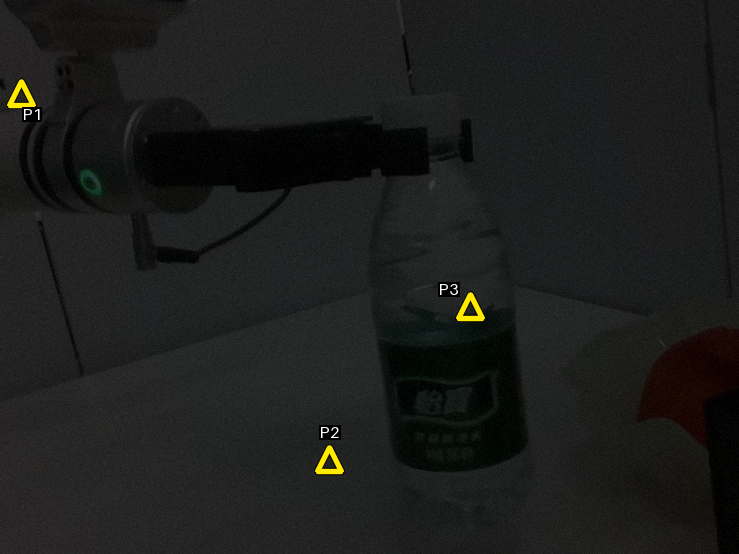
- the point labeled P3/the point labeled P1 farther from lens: the point labeled P1
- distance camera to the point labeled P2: 21 inches
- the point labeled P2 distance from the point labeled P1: 19 inches
